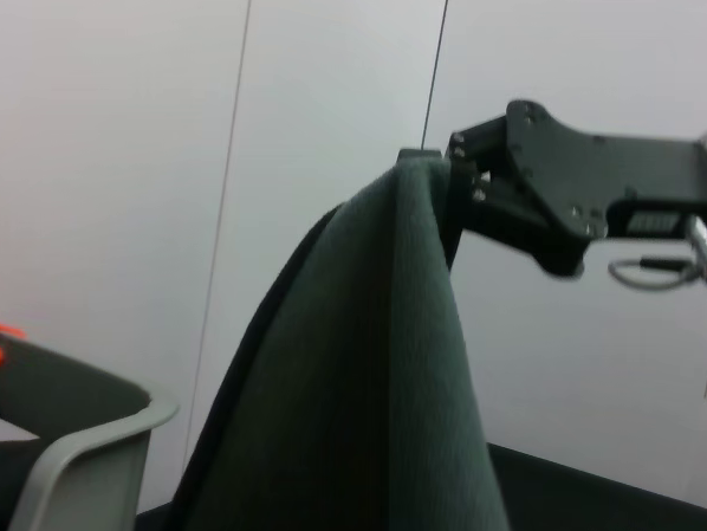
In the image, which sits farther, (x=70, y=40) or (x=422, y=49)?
(x=422, y=49)

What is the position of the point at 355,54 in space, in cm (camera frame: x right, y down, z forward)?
(0.2, -22.4, 77.2)

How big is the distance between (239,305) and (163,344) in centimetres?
9.4

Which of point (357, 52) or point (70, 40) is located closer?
point (70, 40)

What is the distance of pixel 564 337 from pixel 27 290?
0.607m

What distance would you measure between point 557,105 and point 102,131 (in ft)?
1.871

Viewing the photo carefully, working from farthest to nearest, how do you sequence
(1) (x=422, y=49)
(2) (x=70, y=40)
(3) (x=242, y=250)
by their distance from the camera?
(1) (x=422, y=49) → (3) (x=242, y=250) → (2) (x=70, y=40)

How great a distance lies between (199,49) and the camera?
1.899 ft

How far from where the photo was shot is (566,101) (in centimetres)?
87.8

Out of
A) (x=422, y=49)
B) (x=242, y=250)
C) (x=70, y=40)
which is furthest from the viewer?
(x=422, y=49)

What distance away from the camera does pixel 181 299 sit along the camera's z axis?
608 millimetres

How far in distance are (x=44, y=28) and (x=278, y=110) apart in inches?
9.84

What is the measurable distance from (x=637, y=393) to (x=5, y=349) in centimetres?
70.7

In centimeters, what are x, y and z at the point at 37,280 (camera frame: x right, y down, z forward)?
(-21.4, 1.0, 48.8)

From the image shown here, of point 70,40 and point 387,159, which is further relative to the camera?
point 387,159

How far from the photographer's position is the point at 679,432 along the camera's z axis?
811mm

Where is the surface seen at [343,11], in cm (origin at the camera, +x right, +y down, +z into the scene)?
(-1.0, -25.8, 73.9)

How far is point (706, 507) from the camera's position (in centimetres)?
80.1

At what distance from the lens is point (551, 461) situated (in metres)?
0.860

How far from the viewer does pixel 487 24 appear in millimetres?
908

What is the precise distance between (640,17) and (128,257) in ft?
2.146

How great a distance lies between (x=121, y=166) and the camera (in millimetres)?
532

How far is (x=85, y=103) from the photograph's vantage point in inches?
19.50
